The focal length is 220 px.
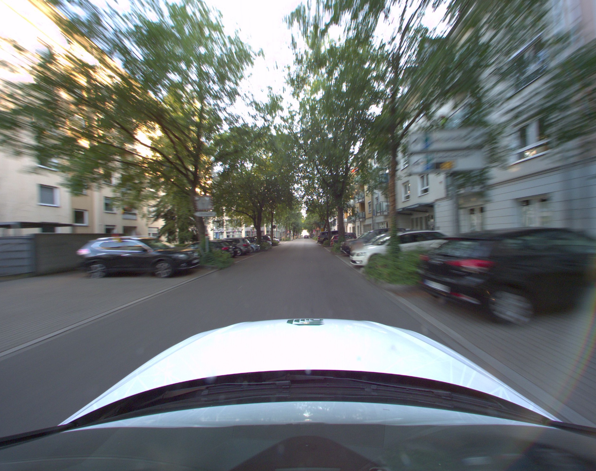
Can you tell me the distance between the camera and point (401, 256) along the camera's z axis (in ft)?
21.3

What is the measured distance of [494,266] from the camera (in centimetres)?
358

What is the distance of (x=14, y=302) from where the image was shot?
19.0 feet

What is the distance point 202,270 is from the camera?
10503 millimetres

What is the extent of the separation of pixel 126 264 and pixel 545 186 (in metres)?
16.4

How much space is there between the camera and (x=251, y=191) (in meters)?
20.2

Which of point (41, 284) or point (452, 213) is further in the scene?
point (452, 213)

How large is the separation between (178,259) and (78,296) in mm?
3232

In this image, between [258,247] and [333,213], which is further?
[333,213]

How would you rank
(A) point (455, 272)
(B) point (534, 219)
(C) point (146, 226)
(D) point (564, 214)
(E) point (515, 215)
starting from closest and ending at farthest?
(A) point (455, 272)
(D) point (564, 214)
(B) point (534, 219)
(E) point (515, 215)
(C) point (146, 226)

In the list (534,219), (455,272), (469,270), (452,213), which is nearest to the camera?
(469,270)

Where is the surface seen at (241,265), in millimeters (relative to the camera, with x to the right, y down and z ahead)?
(-3405, 1740, 12441)

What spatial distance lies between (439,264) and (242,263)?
11234 mm

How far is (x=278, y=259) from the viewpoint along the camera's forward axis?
47.8ft

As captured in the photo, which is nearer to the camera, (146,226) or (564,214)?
(564,214)

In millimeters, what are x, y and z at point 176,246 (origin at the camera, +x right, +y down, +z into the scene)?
(-6019, 583, 10676)

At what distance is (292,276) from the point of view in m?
8.20

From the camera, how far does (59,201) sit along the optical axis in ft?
58.4

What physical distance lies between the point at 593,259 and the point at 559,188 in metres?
6.11

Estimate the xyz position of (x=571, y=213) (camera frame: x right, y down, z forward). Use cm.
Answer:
(890, -68, 737)

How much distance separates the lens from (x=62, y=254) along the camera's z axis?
404 inches

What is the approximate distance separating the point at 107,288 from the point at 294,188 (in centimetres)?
1634

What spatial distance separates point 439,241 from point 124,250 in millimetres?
11023
